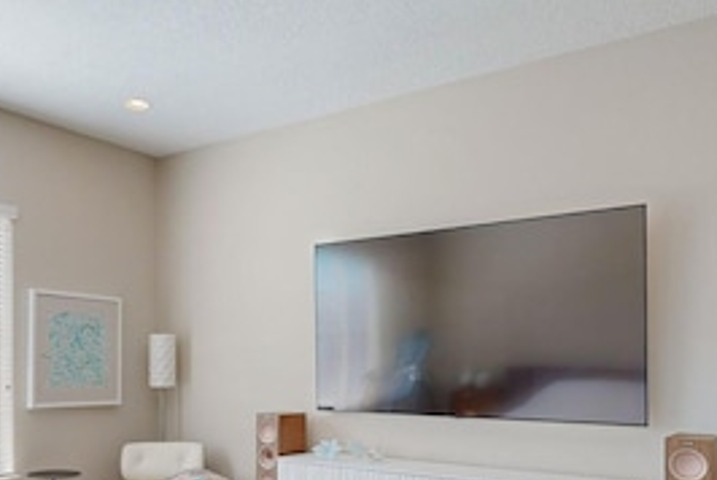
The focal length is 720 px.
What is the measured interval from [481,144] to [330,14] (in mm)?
1234

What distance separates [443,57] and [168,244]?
96.6 inches

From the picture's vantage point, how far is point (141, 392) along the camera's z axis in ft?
16.8

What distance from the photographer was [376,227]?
15.0ft

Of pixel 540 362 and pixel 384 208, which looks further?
pixel 384 208

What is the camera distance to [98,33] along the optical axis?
11.4 feet

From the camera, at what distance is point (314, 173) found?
15.9 ft

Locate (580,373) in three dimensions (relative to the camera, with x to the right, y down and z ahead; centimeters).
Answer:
(104, 68, 372)

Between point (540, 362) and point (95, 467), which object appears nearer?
point (540, 362)

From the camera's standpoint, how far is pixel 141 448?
462 cm

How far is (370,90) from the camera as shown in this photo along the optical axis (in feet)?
14.7

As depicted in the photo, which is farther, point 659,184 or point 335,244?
point 335,244

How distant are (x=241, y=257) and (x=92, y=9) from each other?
216 cm

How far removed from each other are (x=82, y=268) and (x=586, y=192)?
3.16 meters

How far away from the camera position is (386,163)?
4.60 m

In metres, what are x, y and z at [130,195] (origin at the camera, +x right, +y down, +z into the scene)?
(-1.73, -0.33, 5.29)

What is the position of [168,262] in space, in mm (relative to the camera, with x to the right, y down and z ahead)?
(-1476, 180, 5369)

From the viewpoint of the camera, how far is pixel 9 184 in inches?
172

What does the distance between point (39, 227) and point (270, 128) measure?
67.0 inches

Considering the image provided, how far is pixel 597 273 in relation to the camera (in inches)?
148

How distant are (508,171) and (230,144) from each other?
6.63ft
